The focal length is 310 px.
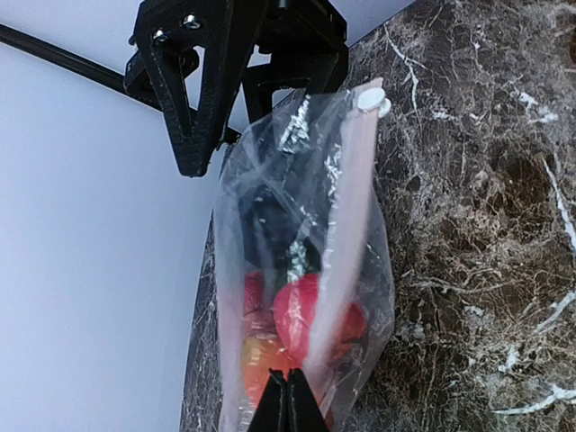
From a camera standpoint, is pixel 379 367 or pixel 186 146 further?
pixel 379 367

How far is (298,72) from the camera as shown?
0.161m

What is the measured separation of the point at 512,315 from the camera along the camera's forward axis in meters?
0.163

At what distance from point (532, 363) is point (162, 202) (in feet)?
2.149

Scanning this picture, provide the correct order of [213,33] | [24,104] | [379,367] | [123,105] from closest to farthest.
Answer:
[213,33]
[379,367]
[24,104]
[123,105]

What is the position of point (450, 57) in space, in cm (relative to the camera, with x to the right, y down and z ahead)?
(18.6, -17.5, 27.2)

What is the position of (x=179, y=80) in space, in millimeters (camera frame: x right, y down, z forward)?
(-44, -60, 122)

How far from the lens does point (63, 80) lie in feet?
1.778

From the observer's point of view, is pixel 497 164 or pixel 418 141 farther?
pixel 418 141

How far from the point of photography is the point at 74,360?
1.393ft

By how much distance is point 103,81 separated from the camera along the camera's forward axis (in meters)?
0.594

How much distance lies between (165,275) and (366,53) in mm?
540

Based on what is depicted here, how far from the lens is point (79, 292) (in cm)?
47.1

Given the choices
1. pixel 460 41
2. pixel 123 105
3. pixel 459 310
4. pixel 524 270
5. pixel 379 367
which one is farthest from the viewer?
pixel 123 105

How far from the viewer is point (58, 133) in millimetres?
517

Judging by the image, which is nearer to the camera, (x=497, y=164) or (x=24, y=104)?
(x=497, y=164)

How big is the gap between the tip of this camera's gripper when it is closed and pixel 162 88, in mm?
126

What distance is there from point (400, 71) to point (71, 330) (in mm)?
655

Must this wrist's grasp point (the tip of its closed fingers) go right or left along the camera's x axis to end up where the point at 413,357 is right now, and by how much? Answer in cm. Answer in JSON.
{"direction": "right", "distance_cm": 10.3}

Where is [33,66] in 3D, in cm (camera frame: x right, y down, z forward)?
(-57.5, -35.2, 49.6)

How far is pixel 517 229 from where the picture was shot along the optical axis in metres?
0.179

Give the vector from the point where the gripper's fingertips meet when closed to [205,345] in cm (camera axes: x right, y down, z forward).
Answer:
(-13.0, 16.4, 39.4)

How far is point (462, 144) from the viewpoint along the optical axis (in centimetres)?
23.9

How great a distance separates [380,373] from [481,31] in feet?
1.170

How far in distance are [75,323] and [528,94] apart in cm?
70.3

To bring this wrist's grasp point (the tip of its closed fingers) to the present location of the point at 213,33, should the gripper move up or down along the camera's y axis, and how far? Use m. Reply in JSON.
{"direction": "up", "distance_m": 0.120}

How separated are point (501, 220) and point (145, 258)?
22.95 inches
